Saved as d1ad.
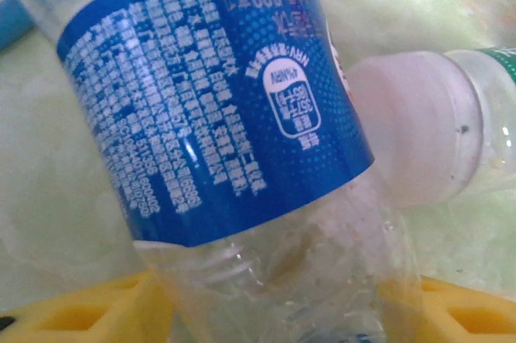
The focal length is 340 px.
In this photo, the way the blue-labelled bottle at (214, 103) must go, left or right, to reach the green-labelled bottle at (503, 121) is right.
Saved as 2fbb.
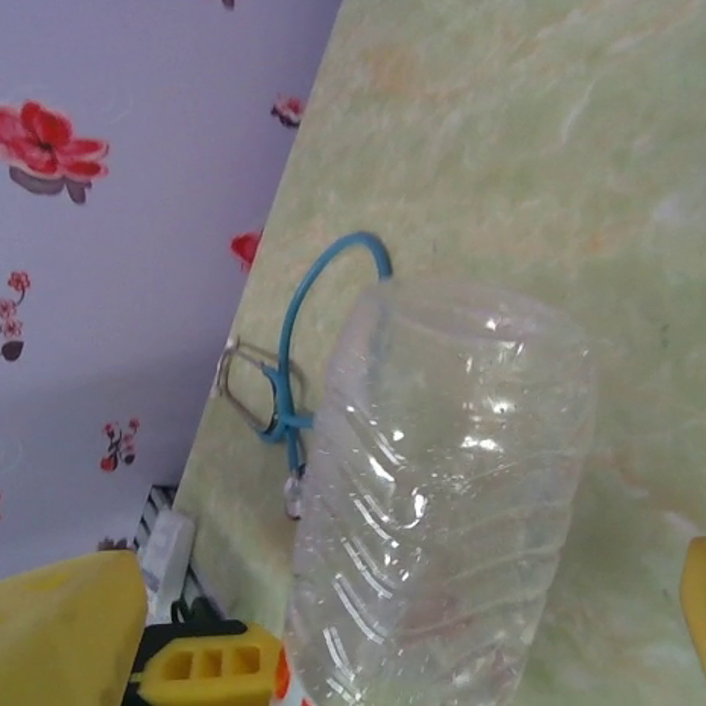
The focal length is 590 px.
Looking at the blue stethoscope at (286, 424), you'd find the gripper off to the right in this shot.
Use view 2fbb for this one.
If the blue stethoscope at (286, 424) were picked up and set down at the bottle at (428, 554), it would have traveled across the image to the right.
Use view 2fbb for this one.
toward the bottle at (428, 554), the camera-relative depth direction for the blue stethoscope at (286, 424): closer
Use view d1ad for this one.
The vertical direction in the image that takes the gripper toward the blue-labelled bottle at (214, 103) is up.
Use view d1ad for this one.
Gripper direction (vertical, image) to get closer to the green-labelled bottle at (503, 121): up.
